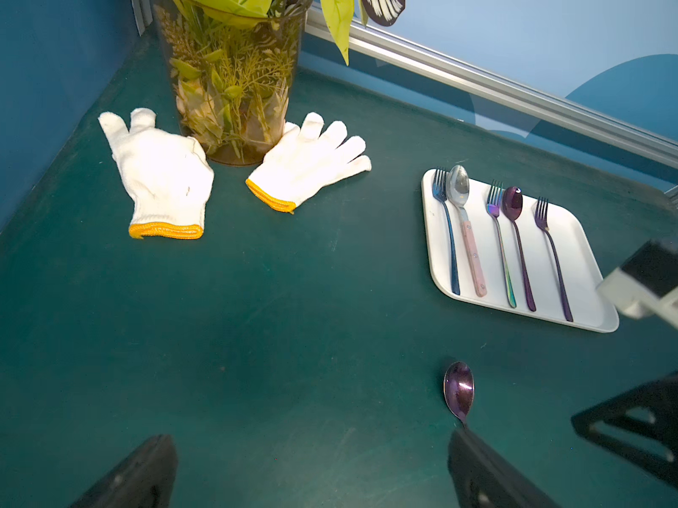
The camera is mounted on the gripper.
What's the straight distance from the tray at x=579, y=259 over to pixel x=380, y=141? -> ~35.8 centimeters
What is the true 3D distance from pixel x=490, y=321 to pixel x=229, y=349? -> ~31.7 centimeters
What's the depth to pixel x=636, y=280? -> ~20.6 centimeters
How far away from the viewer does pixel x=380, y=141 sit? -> ~47.2 centimeters
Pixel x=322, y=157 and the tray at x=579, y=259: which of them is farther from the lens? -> The tray at x=579, y=259
